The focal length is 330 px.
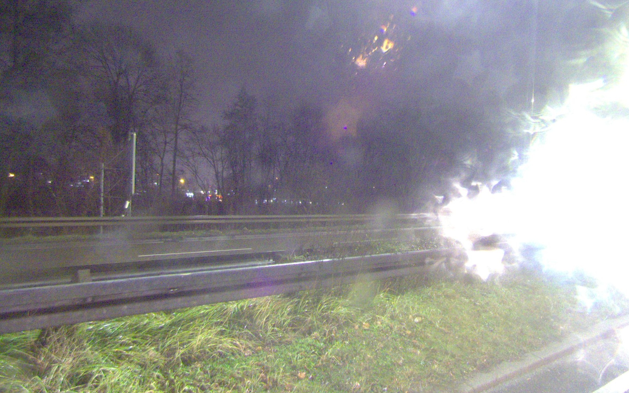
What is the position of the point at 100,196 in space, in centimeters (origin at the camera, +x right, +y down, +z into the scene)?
(-784, 1, 1223)

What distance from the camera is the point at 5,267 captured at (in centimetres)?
651

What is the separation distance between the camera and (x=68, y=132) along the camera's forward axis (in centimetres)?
1671

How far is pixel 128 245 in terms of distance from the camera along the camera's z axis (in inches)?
467

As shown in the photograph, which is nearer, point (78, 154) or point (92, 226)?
point (92, 226)

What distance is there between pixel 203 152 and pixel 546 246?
68.0 metres

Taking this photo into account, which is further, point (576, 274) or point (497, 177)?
point (497, 177)

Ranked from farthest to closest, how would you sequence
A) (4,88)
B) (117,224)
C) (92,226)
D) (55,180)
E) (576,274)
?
1. (4,88)
2. (55,180)
3. (92,226)
4. (117,224)
5. (576,274)

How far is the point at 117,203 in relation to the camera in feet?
42.1

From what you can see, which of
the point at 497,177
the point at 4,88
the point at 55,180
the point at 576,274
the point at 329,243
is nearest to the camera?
the point at 329,243

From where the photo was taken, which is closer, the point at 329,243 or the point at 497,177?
the point at 329,243

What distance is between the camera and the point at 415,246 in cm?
456

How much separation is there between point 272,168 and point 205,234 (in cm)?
2593

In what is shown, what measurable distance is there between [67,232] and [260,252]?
29.7 ft

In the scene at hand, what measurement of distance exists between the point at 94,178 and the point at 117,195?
953 mm

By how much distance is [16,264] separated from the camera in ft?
22.2

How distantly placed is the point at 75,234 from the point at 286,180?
12.8 meters

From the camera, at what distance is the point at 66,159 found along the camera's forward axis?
13.7 metres

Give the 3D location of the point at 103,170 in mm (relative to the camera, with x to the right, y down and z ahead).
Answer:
(-8766, -1018, 13823)

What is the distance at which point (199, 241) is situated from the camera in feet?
36.3

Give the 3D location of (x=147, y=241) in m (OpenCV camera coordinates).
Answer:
(-5.73, 1.47, 11.44)

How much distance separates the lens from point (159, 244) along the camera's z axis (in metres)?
10.1

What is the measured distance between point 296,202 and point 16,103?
1550cm
